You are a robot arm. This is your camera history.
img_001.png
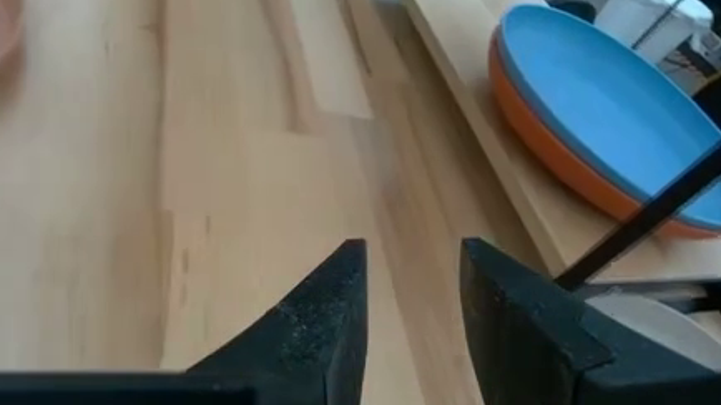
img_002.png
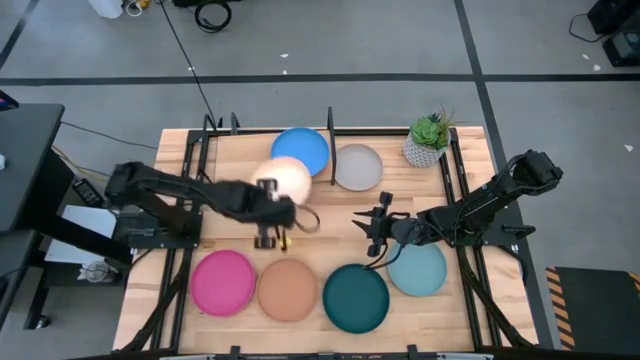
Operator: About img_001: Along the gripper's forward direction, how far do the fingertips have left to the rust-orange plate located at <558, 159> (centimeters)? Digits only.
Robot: 17.6
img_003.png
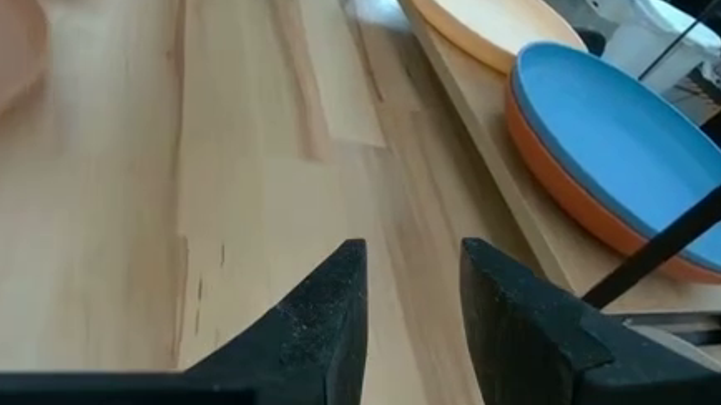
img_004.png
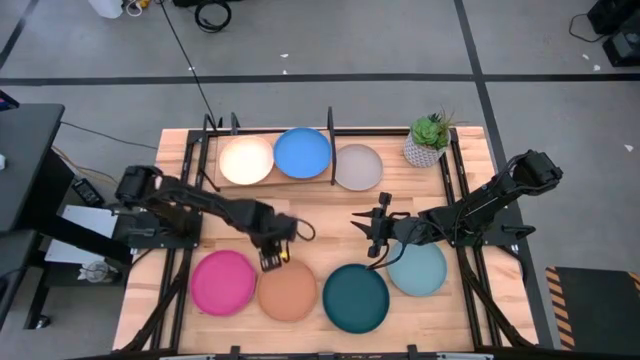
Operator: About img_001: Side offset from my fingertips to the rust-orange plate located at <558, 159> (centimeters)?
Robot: 9.0 right
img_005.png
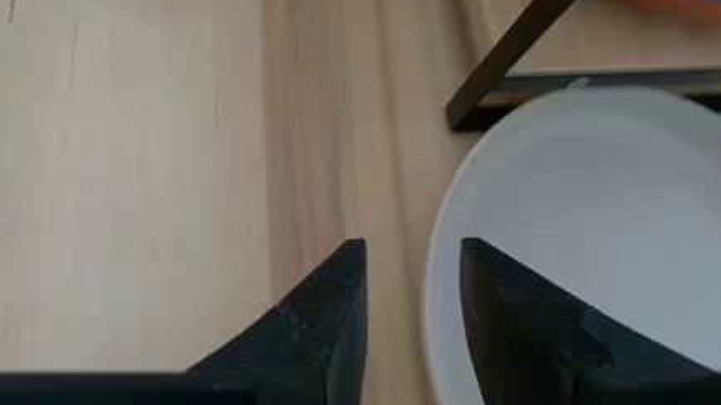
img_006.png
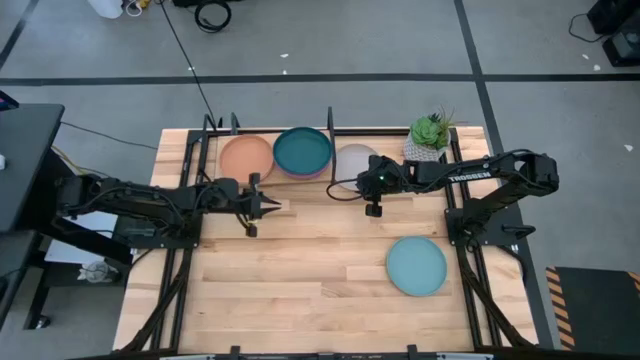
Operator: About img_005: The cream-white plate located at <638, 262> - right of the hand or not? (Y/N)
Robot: Y.
